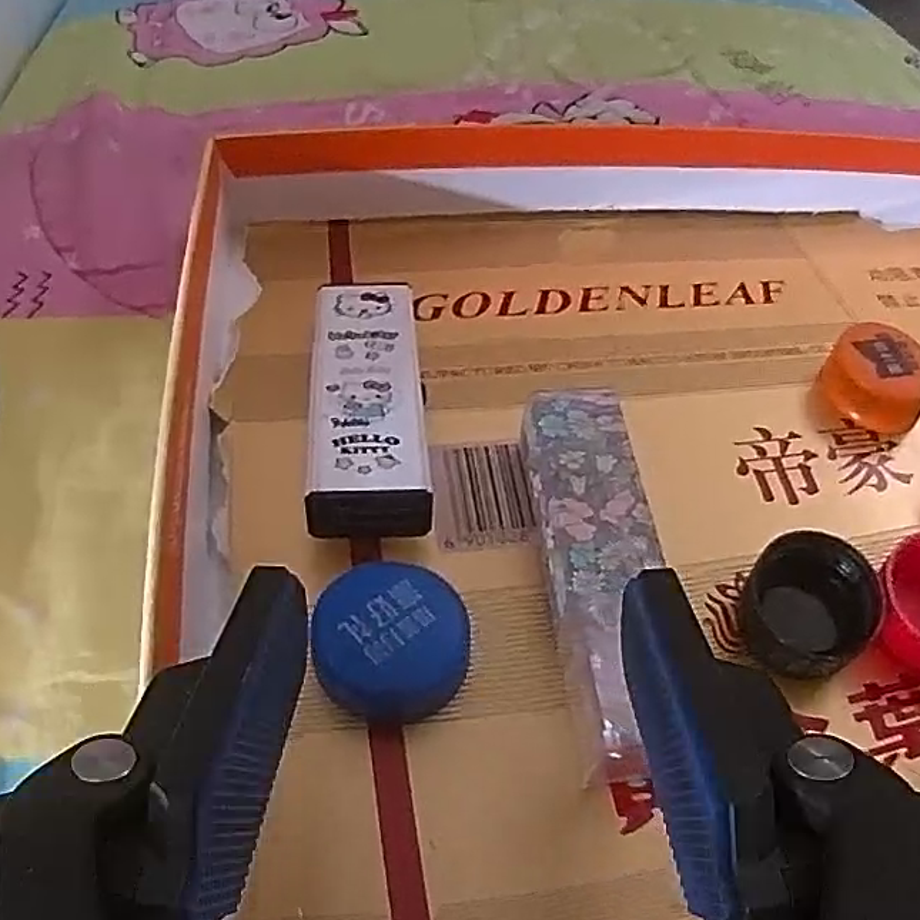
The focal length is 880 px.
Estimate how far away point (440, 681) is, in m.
0.151
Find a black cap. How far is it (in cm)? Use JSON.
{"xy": [812, 605], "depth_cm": 17.0}
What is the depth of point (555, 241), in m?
0.268
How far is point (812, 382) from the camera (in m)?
0.224
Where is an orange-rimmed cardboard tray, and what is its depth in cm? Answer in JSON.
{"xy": [188, 527], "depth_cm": 16.4}
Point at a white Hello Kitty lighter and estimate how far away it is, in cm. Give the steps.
Pixel: (367, 405)
Edges: (307, 412), (424, 412)
Span in pixels = 424 - 307 = 117 px
Actual span ~ 2.5 cm
Distance = focal length * actual span / span in pixels = 880 * 2.5 / 117 = 18.8 cm
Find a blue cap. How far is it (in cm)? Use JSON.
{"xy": [391, 644], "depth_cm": 15.1}
